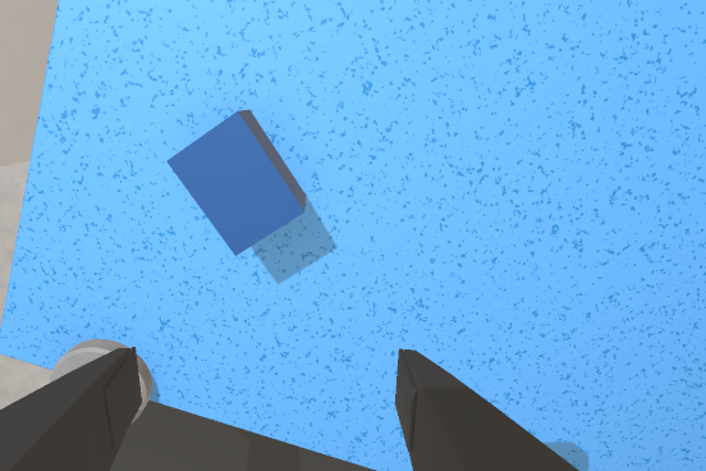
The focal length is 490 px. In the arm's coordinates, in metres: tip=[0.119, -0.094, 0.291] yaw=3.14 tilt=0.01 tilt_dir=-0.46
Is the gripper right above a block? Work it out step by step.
Block: pixel (239, 181)
Where the gripper would land: (302, 183)
Gap right in the image ≈ -0.042 m
Gap up in the image ≈ 0.012 m
Image right, in the arm's axes = (cos(yaw), sin(yaw)) = (cos(3.14), sin(3.14)) = (-1.000, 0.002)
Image up, in the arm's axes = (-sin(yaw), cos(yaw)) = (-0.002, -1.000)
Move = gap right · image right + gap up · image up = -0.042 · (-1.000, 0.002) + 0.012 · (-0.002, -1.000) = (0.042, -0.012) m
New position = tip + move = (0.119, -0.094) + (0.042, -0.012) = (0.161, -0.106) m
Length of the move = √(0.042² + (-0.012)²) = 0.044 m
Lined up (within 0.02 m)? 0.044 ≥ 0.02, so no
